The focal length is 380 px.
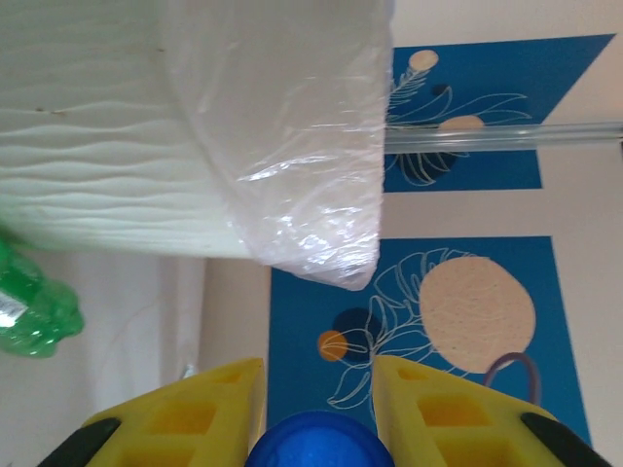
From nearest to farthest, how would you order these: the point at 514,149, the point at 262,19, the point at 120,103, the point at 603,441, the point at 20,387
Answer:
1. the point at 262,19
2. the point at 120,103
3. the point at 20,387
4. the point at 603,441
5. the point at 514,149

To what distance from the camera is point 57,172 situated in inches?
8.63

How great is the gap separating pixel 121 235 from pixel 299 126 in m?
0.149

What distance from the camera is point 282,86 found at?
17.8cm

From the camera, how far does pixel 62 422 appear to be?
37.0cm

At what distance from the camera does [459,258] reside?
0.826m

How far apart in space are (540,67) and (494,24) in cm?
16.0

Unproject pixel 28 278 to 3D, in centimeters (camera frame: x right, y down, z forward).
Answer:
(-19.6, 3.2, 26.2)

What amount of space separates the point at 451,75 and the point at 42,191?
69.6 cm

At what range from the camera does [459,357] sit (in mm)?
767

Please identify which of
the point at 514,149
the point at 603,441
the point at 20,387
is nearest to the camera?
the point at 20,387

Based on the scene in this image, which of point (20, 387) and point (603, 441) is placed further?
point (603, 441)

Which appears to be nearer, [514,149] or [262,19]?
[262,19]

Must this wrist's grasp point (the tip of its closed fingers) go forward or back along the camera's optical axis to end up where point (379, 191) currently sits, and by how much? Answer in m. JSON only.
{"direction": "forward", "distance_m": 0.110}

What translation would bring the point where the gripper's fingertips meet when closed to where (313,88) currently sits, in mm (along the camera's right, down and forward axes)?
(-1, -102, 84)

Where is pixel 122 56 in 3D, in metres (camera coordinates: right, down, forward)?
(-0.096, -0.089, 0.192)

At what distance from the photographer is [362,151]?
189 mm

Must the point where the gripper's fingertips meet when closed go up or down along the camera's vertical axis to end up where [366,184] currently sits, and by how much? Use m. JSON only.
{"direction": "up", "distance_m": 0.060}

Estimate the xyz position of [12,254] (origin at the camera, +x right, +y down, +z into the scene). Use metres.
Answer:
(-0.199, 0.014, 0.251)

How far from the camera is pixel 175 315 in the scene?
63.8 cm

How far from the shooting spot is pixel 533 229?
32.79 inches

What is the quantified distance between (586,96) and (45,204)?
938 millimetres

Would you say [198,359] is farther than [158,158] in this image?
Yes

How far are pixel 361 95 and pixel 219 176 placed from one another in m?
0.083

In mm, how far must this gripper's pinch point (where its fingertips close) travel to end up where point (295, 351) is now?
723

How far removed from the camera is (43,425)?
34.6 cm

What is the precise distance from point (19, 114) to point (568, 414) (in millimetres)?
928
